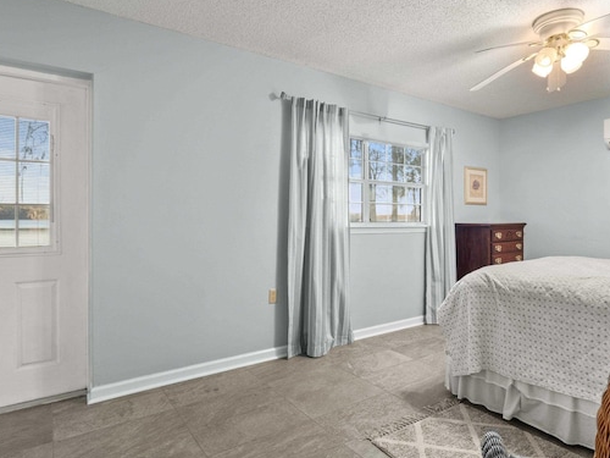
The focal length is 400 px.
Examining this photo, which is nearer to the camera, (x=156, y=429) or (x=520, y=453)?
(x=520, y=453)

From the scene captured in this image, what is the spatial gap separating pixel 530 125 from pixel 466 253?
1.87m

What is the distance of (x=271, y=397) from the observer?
2.55 m

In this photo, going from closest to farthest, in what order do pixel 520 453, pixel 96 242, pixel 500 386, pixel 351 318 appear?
pixel 520 453
pixel 500 386
pixel 96 242
pixel 351 318

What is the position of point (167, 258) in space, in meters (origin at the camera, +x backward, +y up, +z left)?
(-2.87, -0.21, 0.96)

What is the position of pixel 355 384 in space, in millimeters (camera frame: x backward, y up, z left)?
(-2708, -1064, -353)

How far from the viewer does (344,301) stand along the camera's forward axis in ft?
11.6

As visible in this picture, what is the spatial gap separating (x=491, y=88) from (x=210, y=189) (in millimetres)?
2959

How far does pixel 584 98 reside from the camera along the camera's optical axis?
4.08m

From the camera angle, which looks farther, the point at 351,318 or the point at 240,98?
the point at 351,318

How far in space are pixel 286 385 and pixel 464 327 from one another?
49.4 inches

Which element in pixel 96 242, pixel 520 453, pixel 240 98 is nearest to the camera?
pixel 520 453

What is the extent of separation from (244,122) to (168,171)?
711 mm

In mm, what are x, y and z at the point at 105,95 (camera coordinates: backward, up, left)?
(-2642, 856, 1274)

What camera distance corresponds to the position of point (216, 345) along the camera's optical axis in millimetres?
3048

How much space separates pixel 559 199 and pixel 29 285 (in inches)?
202

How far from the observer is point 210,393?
2650 mm

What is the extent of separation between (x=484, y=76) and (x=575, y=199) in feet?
6.38

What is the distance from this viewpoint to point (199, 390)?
2714mm

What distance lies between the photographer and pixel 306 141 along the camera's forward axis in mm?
3376

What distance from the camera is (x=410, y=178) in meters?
4.27

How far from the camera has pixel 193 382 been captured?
2.85 metres

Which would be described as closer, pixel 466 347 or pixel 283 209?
pixel 466 347
